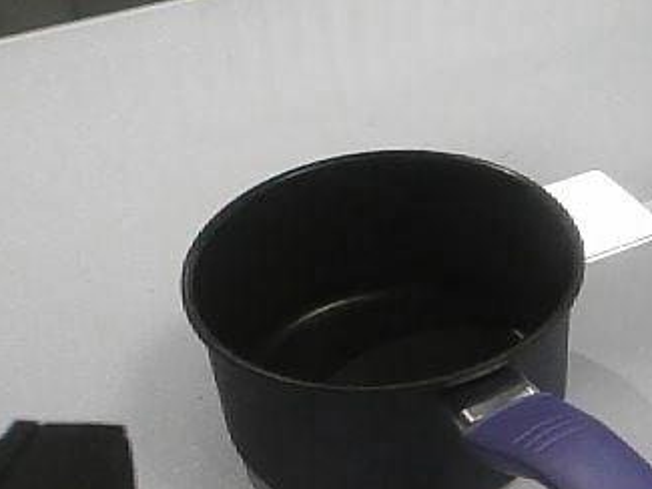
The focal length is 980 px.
- lens-to-pixel (462,193) distance: 467 millimetres
- measured distance pixel (428,317) to pixel (462,193): 73 millimetres
- true distance pixel (221,369) to pixel (247,223): 95 millimetres
- pixel (590,477) → pixel (574,195) length: 320 millimetres
- pixel (133,437) camera depth: 461 millimetres
- pixel (221,369) distance to camera: 392 millimetres
- pixel (590,477)/pixel (574,195) farther from lens: pixel (574,195)
